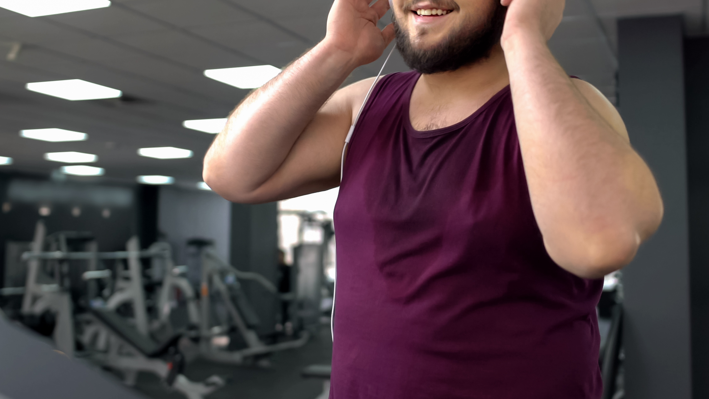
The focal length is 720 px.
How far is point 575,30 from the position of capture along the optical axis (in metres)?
4.39

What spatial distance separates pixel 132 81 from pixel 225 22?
6.12ft

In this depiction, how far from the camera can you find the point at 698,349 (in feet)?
13.9

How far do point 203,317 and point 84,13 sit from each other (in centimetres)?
403

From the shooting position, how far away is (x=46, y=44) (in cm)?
477

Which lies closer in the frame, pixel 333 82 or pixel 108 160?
pixel 333 82

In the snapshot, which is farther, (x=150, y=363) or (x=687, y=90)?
(x=150, y=363)

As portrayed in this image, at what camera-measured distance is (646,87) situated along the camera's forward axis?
4.07 metres

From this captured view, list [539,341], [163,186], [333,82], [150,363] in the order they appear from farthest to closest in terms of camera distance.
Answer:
[163,186] → [150,363] → [333,82] → [539,341]

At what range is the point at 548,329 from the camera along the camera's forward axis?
0.72 meters

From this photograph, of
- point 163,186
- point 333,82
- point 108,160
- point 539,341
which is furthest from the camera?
point 163,186

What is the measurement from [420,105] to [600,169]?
292 millimetres

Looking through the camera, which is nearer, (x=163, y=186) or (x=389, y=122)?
(x=389, y=122)

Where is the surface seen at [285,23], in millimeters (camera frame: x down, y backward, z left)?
(-1068, -4336, 421)

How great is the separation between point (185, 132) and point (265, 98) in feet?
25.6

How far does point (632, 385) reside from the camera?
12.7 feet

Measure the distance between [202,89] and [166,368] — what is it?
2.31 m

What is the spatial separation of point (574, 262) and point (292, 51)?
14.7 feet

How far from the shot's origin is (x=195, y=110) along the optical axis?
7090 mm

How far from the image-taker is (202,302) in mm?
7490

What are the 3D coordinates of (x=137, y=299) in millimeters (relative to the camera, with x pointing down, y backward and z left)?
(920, -6724, 2019)

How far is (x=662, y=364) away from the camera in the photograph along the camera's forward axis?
3.86 m

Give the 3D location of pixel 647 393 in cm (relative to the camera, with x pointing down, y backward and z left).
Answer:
(102, -385, -154)
